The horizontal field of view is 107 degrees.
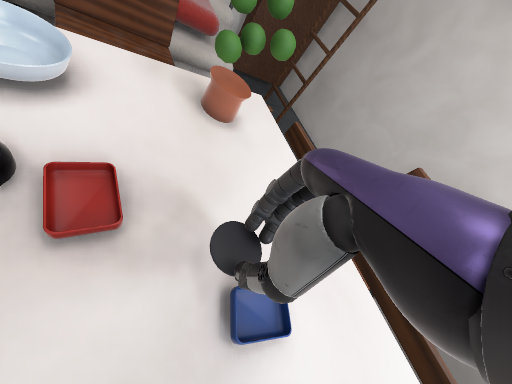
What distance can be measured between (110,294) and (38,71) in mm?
362

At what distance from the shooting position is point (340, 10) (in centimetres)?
228.5

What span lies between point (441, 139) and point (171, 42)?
2.295 meters

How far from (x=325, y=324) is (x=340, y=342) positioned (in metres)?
0.047

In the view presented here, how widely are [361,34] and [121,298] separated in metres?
3.002

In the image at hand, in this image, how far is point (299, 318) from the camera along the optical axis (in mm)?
378

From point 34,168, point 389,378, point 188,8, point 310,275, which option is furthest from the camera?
point 188,8

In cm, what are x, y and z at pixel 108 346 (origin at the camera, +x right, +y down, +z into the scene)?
(-17.5, 18.3, 22.6)

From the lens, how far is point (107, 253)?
0.269m

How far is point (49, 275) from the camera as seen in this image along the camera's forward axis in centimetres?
22.9

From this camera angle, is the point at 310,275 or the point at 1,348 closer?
the point at 310,275

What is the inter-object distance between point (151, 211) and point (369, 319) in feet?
1.864

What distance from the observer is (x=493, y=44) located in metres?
1.458

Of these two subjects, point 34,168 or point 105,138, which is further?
point 105,138

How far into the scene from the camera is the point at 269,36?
2.225 m

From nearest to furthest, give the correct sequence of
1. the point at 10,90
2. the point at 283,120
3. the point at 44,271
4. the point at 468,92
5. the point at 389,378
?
the point at 44,271 → the point at 10,90 → the point at 389,378 → the point at 468,92 → the point at 283,120

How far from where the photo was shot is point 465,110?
159.2 centimetres

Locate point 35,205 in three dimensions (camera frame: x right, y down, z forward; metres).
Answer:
(-0.294, 0.018, 0.254)

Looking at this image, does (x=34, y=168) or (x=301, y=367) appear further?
(x=301, y=367)

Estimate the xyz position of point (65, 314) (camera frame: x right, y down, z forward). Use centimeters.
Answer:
(-22.1, 14.2, 22.1)

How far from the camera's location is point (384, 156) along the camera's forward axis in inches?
81.03

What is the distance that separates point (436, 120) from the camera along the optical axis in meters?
1.729

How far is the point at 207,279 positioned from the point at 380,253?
11.72 inches
